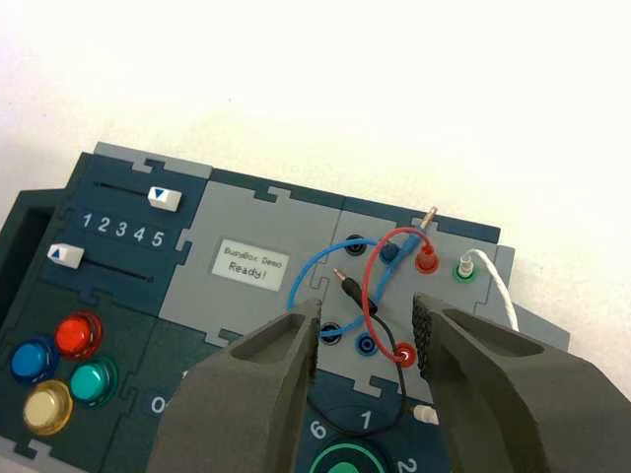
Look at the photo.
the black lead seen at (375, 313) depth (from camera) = 24.5 cm
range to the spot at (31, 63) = 48.9 cm
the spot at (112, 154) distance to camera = 32.2 cm
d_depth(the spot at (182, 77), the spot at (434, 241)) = 18.6 cm
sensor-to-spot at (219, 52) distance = 43.7 cm
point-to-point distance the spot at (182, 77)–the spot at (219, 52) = 4.5 cm
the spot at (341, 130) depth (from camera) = 38.4 cm
